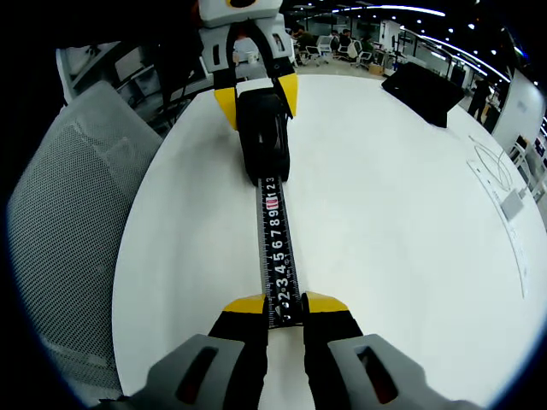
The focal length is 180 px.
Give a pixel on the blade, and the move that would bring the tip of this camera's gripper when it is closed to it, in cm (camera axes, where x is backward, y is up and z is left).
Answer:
(273, 240), offset (-1.6, 3.8, 1.0)

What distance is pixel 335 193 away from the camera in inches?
6.96

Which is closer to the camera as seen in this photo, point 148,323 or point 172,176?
point 148,323

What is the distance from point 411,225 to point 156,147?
1.376ft

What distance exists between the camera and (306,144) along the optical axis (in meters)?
0.225

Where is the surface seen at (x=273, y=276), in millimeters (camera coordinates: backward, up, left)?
(-126, -48, 6)

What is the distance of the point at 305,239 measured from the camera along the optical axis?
0.497ft

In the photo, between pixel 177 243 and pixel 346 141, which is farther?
pixel 346 141

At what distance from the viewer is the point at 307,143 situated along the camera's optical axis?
22.6 centimetres

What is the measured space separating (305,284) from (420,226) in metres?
0.133

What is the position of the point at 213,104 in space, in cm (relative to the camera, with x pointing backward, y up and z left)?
(-35.2, 24.7, 15.8)

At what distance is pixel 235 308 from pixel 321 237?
3.75 inches

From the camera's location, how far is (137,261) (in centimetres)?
14.6

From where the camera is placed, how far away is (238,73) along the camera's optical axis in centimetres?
76.5

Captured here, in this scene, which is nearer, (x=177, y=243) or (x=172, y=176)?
(x=177, y=243)

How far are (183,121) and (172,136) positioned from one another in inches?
2.33

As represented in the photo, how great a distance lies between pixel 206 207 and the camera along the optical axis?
0.587 feet

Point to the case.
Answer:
(263,133)

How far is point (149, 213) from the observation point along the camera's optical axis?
182mm
